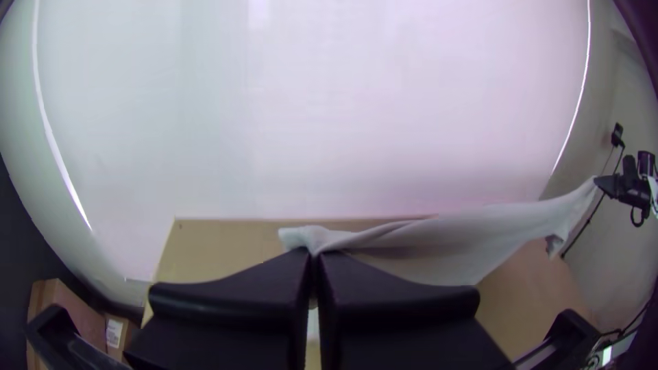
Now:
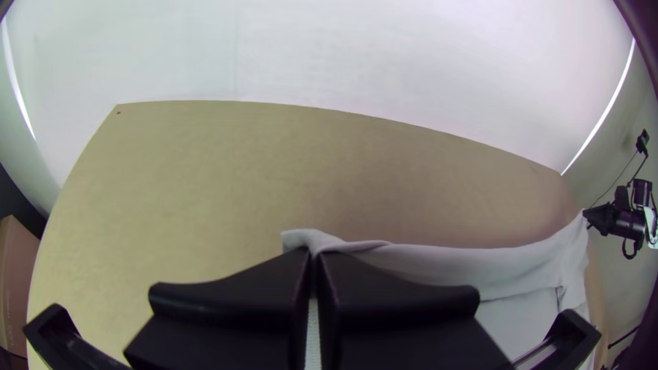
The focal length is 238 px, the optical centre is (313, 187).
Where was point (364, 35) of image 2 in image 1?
[334, 175]
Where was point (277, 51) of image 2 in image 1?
[284, 191]
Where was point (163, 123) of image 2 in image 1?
[220, 238]
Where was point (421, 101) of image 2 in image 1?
[379, 203]
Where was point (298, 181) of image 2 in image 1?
hidden
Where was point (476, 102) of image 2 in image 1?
[423, 191]
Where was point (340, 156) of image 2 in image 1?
hidden
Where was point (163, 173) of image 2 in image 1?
[230, 270]
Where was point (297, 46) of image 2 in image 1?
[295, 188]
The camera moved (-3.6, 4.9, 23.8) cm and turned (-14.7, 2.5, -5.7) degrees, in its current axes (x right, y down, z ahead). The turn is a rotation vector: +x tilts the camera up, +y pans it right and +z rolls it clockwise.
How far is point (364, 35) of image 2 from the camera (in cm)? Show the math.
Same point in image 1: (334, 175)
Lens distortion: too large to triangulate
Depth by eye ≈ 26.5 cm
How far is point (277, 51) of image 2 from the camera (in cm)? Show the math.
Same point in image 1: (284, 191)
Lens distortion: too large to triangulate
Depth by eye ≈ 27.5 cm
